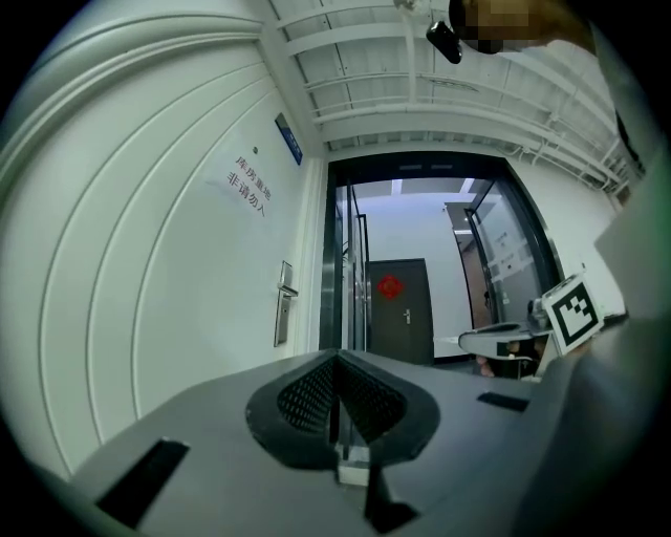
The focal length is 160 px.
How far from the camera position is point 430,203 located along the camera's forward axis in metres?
3.831

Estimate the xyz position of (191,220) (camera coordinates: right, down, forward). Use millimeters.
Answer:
(-290, -99, 249)

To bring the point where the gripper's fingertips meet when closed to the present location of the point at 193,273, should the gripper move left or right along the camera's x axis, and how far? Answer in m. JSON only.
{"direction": "left", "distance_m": 0.290}

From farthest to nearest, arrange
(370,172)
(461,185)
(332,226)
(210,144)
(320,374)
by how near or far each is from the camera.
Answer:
(461,185), (370,172), (332,226), (210,144), (320,374)

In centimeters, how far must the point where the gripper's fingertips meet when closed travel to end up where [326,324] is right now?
77.3

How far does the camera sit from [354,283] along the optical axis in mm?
1013

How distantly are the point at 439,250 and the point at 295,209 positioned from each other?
3.809 metres

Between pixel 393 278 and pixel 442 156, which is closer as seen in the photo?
pixel 442 156

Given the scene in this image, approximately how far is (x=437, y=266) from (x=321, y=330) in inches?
136.25

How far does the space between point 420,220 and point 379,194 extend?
1.370 m

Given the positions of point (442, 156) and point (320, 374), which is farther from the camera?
point (442, 156)

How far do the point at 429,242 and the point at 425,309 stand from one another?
1.621 meters

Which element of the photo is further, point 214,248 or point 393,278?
point 393,278

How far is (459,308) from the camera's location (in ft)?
9.380

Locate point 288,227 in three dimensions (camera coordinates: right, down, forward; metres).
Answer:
(-0.194, -0.182, 0.653)

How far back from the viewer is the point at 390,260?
350.6cm

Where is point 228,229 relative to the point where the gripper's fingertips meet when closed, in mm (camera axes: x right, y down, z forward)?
(-274, -155, 238)

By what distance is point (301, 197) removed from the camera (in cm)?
78.3

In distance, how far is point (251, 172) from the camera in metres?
0.417

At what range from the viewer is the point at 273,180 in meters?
0.536

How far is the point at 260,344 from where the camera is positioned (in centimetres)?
42.7

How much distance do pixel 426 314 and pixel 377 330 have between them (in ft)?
3.536

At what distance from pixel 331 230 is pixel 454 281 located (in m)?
3.444

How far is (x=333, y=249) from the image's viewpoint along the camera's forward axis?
3.289ft

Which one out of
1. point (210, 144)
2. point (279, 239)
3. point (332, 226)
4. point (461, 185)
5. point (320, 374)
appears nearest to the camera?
point (320, 374)

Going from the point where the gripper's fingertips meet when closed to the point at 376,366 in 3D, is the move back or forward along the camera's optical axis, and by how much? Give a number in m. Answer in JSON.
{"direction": "back", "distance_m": 0.034}

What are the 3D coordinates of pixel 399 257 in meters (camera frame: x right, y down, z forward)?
(1.523, -0.273, 3.486)
